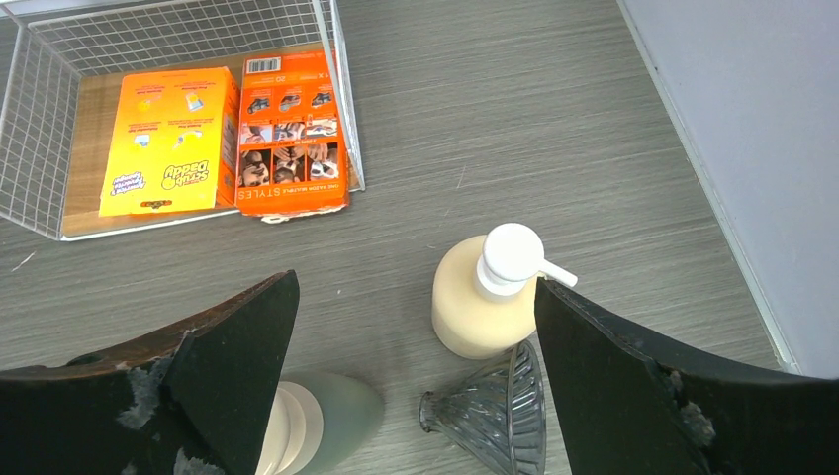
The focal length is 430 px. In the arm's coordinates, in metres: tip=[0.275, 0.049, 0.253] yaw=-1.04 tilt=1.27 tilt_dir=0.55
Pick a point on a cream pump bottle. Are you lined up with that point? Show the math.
Cream pump bottle: at (491, 267)
Where the gripper would land if lowered straight down: (431, 362)
Offset right in the image ≈ 0.034 m
Offset up in the image ≈ 0.025 m
Image right, in the arm's axes = (cos(yaw), sin(yaw)) = (cos(-1.04), sin(-1.04)) = (0.506, -0.862)
Image up, in the arm's axes = (-sin(yaw), cos(yaw)) = (0.862, 0.506)
Move = offset right · image right + offset up · image up = 0.034 · (0.506, -0.862) + 0.025 · (0.862, 0.506) = (0.039, -0.017) m
New position = tip + move = (0.275, 0.049) + (0.039, -0.017) = (0.314, 0.032) m
Distance to move = √(0.039² + (-0.017)²) = 0.043 m
Lined up (within 0.02 m)? 0.043 ≥ 0.02, so no
